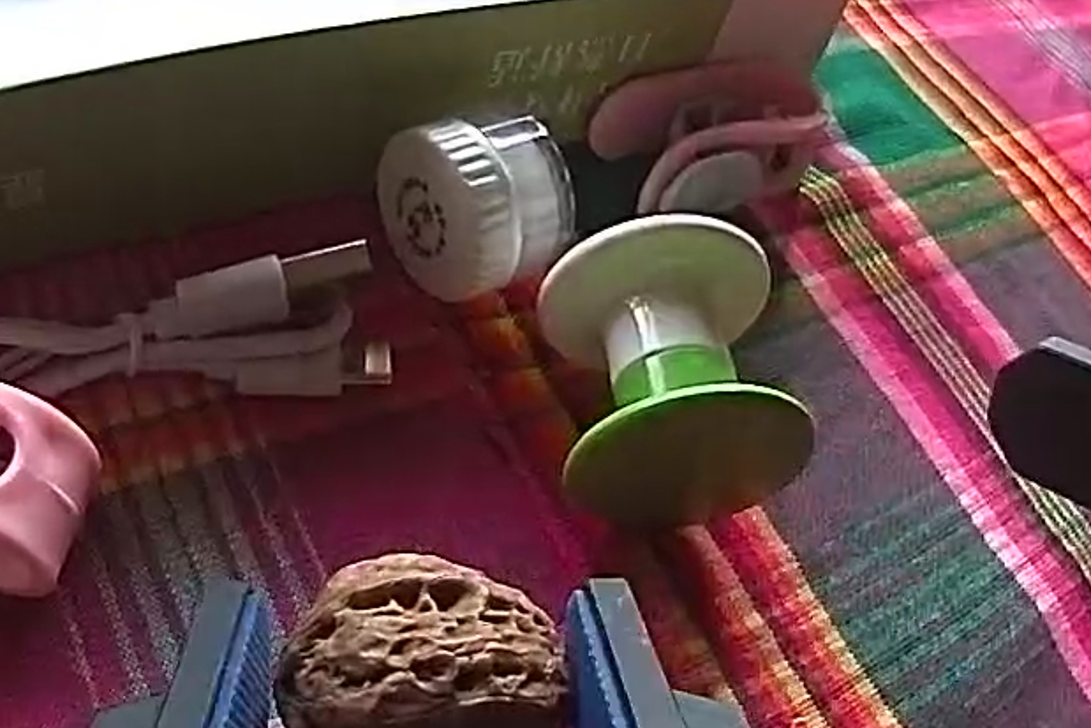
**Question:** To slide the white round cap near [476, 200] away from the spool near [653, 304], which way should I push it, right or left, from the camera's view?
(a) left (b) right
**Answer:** a

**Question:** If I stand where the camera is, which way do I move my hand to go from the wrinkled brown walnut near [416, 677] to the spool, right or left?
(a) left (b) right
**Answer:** b

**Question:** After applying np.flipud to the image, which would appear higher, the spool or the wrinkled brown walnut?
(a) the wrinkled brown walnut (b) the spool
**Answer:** a

